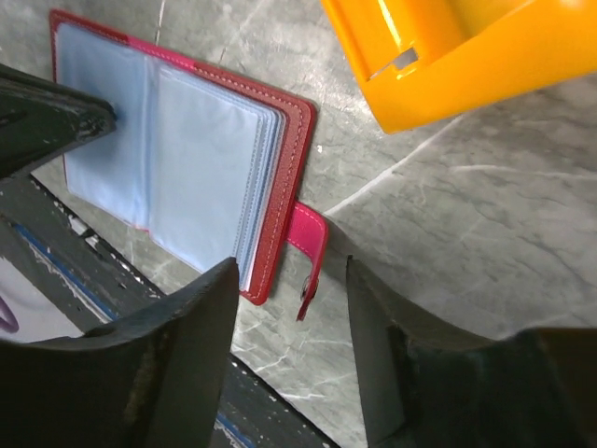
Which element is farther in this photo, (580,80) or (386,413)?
(580,80)

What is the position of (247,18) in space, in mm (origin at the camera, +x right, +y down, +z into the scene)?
(-22, -78, 139)

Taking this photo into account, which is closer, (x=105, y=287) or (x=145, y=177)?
(x=145, y=177)

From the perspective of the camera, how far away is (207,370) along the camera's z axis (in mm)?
101

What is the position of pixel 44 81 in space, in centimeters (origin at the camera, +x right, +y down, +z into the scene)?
(-11.9, -6.4, 16.6)

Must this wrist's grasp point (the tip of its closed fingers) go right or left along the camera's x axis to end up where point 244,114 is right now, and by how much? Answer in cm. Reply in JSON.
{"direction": "left", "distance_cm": 1.9}

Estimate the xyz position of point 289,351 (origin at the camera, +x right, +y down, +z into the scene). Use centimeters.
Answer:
(-0.9, 7.1, 20.1)

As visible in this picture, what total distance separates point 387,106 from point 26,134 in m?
0.17

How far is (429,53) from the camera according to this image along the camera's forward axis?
0.07 metres

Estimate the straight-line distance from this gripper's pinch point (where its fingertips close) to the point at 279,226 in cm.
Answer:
2.3

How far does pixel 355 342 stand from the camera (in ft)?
0.39

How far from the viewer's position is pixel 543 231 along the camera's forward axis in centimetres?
11.8

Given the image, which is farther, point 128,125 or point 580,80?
point 128,125

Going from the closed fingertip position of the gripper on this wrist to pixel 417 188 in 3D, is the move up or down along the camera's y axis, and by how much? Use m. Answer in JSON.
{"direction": "up", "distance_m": 0.031}

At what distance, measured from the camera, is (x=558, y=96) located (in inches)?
4.06

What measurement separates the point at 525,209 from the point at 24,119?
0.676 feet

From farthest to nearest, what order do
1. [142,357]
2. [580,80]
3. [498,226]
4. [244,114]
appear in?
[244,114] → [498,226] → [580,80] → [142,357]

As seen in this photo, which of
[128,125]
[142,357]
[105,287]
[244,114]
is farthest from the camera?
[105,287]

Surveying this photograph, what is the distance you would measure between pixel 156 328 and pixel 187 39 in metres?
0.13

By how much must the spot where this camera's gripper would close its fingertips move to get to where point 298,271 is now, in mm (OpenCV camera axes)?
(2, 5, 26)

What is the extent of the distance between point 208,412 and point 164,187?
0.12 metres

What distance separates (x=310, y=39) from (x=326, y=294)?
108mm

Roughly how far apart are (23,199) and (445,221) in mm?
311

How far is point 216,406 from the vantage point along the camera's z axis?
114 mm

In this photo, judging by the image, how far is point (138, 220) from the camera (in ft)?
0.69

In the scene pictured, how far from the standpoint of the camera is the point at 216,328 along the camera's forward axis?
11.0 centimetres

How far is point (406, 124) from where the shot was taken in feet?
0.28
